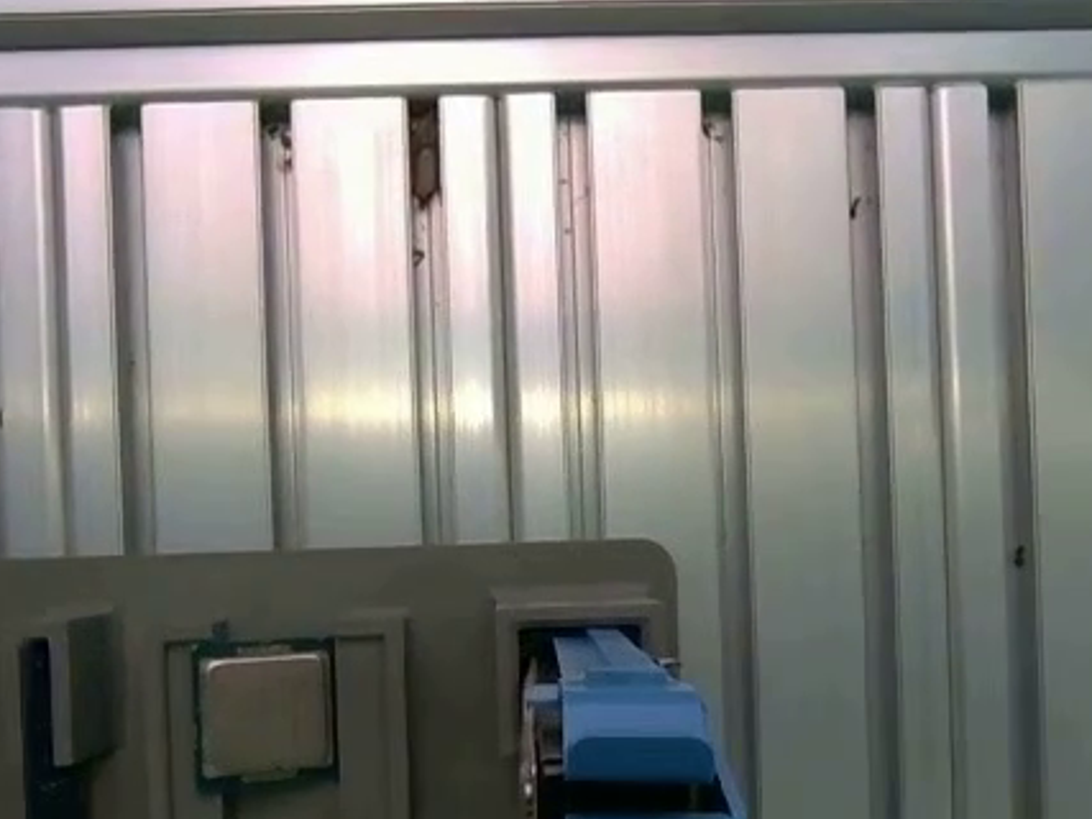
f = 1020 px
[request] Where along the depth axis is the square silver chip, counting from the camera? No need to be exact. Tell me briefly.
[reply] From the viewpoint of this photo, the square silver chip is 26 cm away.
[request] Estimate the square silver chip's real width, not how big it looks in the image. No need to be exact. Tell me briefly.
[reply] For the square silver chip, the width is 3 cm.
